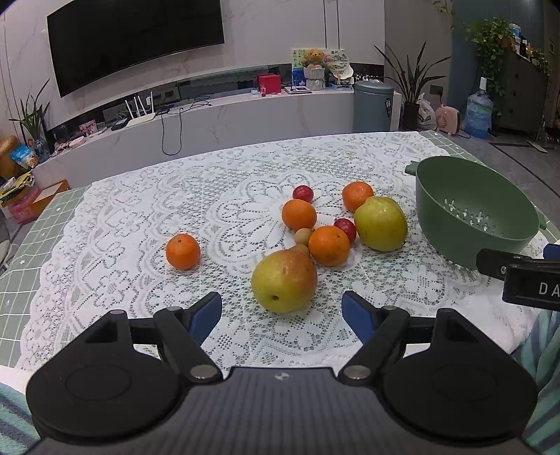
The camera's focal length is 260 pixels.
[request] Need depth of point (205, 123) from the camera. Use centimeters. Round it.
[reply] 146 cm or so.
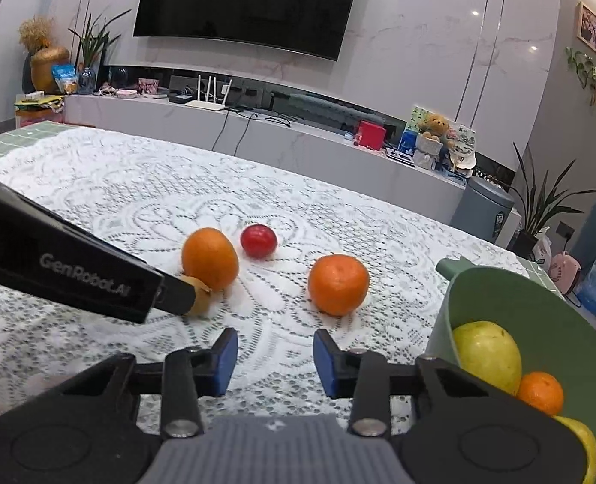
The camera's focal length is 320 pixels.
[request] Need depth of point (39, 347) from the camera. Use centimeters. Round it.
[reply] 14 cm or so.
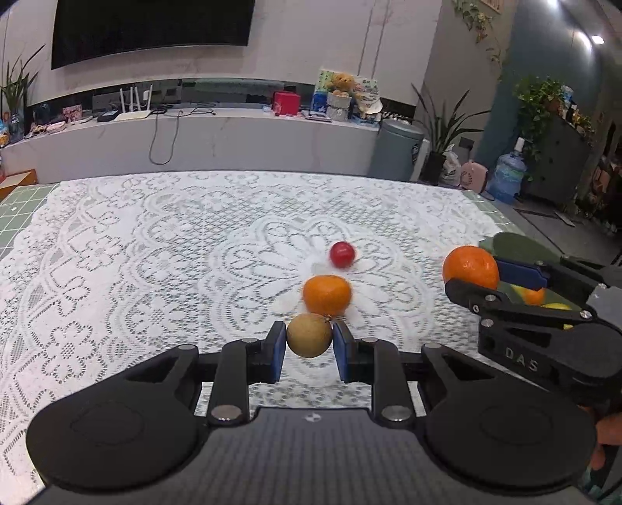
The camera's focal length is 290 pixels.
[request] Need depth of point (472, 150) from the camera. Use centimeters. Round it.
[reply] 211 cm or so.
